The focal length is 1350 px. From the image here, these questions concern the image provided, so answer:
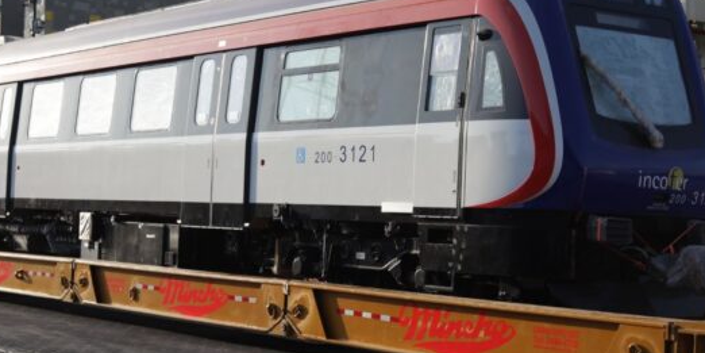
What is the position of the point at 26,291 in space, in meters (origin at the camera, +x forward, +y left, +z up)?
(16.94, 4.11, -1.45)

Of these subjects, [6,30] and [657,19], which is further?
[6,30]

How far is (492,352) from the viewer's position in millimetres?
10714

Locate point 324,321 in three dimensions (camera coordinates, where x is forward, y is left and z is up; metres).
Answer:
(12.27, 0.25, -1.31)

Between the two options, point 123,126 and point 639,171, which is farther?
point 123,126

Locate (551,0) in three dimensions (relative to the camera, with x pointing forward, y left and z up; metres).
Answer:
(11.40, -1.68, 1.48)

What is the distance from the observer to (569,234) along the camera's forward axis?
11213 mm

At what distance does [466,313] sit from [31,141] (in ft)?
28.5

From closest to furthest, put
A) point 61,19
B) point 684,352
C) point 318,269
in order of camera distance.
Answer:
point 684,352 < point 318,269 < point 61,19

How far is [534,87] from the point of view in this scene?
1108 cm

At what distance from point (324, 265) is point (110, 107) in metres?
4.26

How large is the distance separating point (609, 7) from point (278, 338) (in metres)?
5.53

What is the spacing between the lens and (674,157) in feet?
38.5

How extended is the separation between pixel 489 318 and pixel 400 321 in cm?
105

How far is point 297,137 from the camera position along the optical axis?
523 inches

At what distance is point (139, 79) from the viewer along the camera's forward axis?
51.7ft

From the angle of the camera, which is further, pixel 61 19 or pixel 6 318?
pixel 61 19

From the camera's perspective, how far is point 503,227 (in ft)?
36.8

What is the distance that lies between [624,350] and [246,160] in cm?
538

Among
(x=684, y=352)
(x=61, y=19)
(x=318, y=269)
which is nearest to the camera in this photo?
(x=684, y=352)

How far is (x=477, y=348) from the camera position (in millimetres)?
10851

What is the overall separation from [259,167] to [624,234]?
13.4 ft

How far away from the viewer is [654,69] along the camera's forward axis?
12.1m
